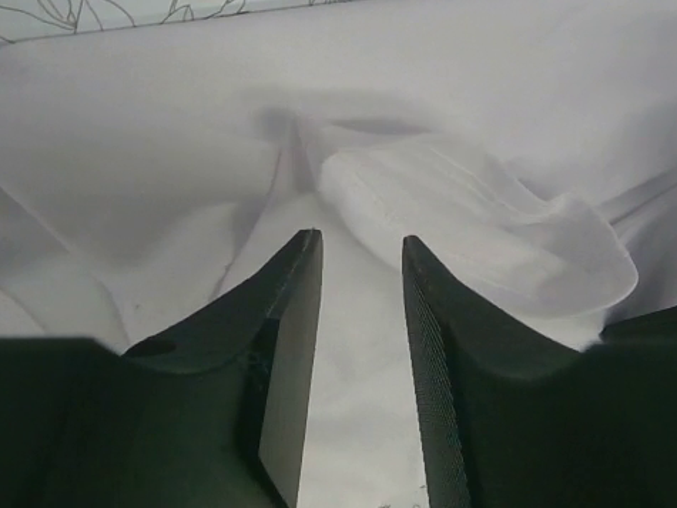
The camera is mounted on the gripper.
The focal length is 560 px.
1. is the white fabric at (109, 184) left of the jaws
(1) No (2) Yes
(2) Yes
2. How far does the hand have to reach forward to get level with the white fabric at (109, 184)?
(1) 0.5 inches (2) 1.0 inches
(1) 0.5 inches
